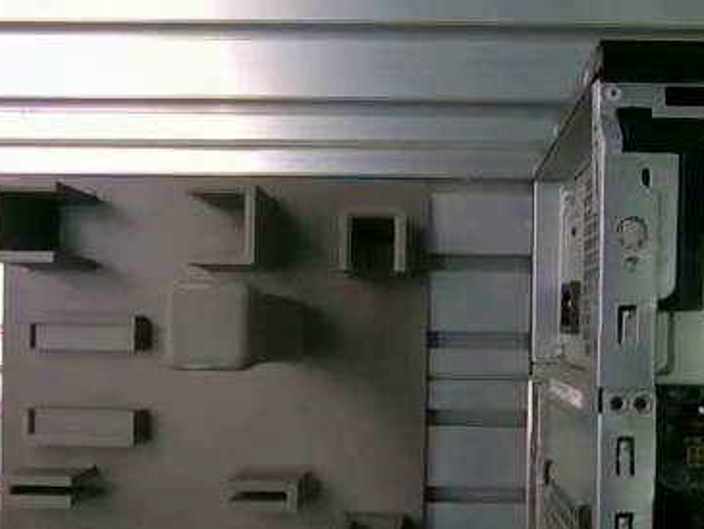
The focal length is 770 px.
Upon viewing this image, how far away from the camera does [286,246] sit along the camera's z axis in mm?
397

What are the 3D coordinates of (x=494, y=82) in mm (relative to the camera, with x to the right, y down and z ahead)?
(74, -94, 399)

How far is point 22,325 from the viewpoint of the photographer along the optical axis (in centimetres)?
40.9

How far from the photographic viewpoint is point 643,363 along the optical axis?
211 mm

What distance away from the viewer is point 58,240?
1.354 feet

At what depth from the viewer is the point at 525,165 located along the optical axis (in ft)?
1.289

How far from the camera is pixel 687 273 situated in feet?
0.704

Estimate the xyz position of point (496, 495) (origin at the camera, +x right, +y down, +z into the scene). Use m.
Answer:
(0.074, 0.119, 0.379)

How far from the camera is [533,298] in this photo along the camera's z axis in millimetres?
378

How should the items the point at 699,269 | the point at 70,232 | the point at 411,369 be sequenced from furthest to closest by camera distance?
the point at 70,232 > the point at 411,369 > the point at 699,269

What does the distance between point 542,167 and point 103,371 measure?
24.3 cm

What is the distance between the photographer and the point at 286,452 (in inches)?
15.28

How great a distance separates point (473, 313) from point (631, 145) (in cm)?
18.2

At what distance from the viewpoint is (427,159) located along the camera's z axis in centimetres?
39.9

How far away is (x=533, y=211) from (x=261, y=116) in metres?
0.149

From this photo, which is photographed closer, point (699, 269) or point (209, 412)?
point (699, 269)

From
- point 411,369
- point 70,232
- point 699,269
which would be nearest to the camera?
point 699,269

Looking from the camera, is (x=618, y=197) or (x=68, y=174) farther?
(x=68, y=174)

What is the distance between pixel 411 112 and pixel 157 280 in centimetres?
15.7

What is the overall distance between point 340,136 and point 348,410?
5.57 inches

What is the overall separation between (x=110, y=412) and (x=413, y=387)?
0.152 metres

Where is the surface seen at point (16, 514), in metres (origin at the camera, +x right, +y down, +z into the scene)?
(-0.172, 0.129, 0.402)
